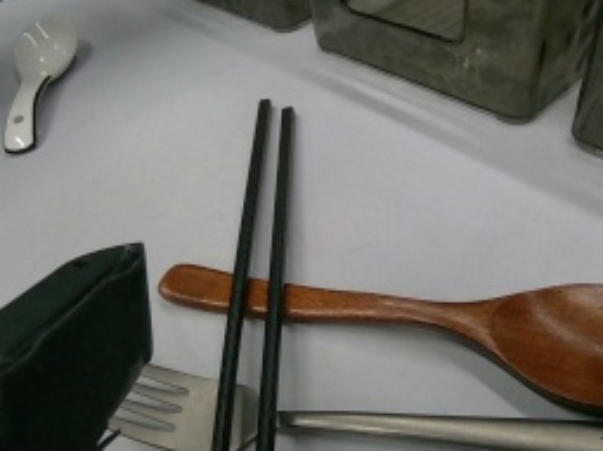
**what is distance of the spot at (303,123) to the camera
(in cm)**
Around 26.3 cm.

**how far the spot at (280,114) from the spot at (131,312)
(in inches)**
8.1 in or so.

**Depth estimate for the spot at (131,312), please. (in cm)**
8.3 cm, roughly.

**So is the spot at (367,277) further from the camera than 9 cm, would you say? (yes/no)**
yes

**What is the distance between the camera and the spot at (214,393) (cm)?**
It's 16.2 cm away.

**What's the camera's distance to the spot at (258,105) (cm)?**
27.4 cm or so.

